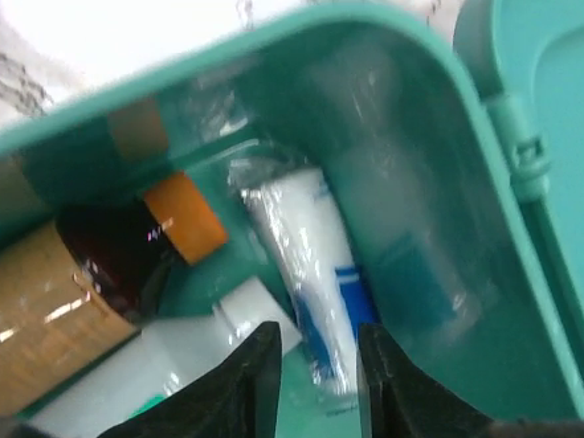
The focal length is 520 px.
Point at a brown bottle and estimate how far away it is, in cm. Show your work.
Position in the image: (65, 294)
Opposite edges: (17, 243), (94, 357)
Size in pixels = √((94 - 17)² + (357 - 243)²) = 138 px
True size ≈ 4.1 cm
Depth = focal length × true size / size in pixels = 520 × 4.1 / 138 = 15.4 cm
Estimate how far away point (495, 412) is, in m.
0.15
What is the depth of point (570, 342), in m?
0.11
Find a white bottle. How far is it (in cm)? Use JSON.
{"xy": [174, 351], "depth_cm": 16.5}
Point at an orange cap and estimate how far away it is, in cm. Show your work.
Position in the image: (195, 230)
Opposite edges: (160, 181), (210, 251)
Size in pixels = √((210 - 160)² + (251 - 181)²) = 86 px
True size ≈ 2.7 cm
Depth = focal length × true size / size in pixels = 520 × 2.7 / 86 = 16.3 cm
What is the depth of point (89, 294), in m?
0.15
